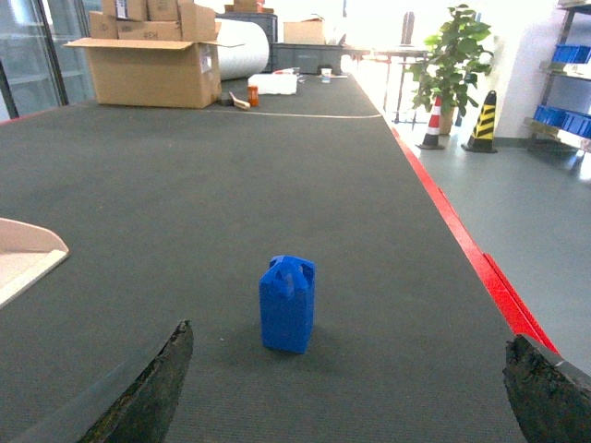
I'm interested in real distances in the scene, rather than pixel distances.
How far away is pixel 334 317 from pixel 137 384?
35.1cm

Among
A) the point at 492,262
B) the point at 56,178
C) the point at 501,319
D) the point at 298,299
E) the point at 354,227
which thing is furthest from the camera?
the point at 56,178

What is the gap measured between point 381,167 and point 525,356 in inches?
33.31

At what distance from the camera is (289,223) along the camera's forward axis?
0.618 m

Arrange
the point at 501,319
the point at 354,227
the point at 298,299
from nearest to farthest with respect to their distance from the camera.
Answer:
the point at 298,299 < the point at 501,319 < the point at 354,227

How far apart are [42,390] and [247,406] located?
181mm

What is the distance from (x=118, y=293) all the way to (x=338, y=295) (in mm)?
264

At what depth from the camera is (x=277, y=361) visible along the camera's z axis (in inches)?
13.81

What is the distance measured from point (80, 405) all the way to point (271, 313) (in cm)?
28.0

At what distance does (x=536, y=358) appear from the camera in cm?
8.5

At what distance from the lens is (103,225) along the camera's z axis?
0.593 meters

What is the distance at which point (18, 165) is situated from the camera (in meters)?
0.835

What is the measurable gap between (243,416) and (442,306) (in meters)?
0.259

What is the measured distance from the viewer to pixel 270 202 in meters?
0.697

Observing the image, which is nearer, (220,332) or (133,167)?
(220,332)

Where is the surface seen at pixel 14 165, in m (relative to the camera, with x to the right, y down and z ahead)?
(-0.662, -0.148, 0.834)

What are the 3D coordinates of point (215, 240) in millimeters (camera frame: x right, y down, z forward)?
(-133, 16, 560)

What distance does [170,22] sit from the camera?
1.352 m

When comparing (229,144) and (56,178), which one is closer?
(56,178)

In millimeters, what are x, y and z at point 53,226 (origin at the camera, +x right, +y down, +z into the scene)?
(-400, -6, 583)

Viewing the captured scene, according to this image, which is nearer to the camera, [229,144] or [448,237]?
[448,237]

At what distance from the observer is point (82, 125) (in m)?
1.179

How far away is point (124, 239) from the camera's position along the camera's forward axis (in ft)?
1.820
